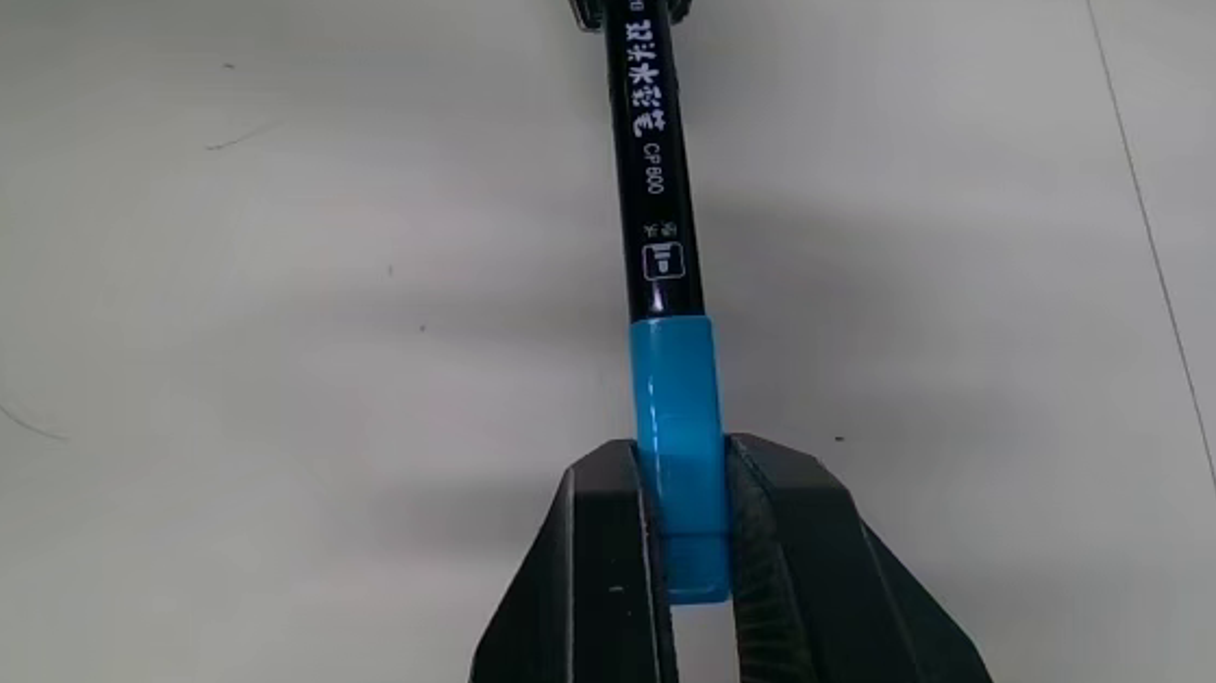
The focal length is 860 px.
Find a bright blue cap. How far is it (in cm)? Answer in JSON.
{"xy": [671, 410], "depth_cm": 9.8}
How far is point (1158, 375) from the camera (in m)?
0.21
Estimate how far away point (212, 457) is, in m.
0.16
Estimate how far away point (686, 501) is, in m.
0.10
